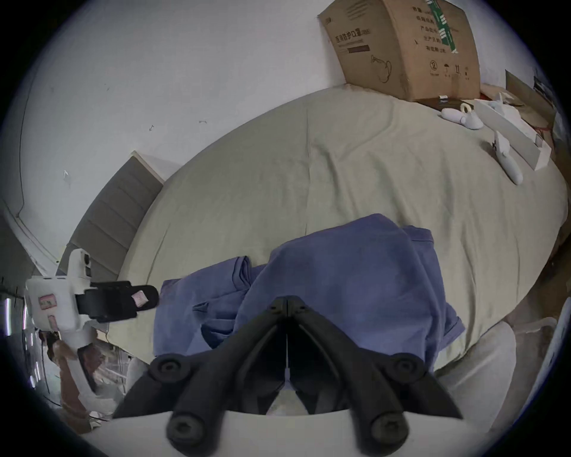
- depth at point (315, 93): 74cm.
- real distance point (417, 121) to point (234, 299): 55cm.
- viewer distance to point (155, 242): 49cm.
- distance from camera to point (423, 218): 17cm.
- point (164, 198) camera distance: 76cm.
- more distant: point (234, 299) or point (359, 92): Point (359, 92).
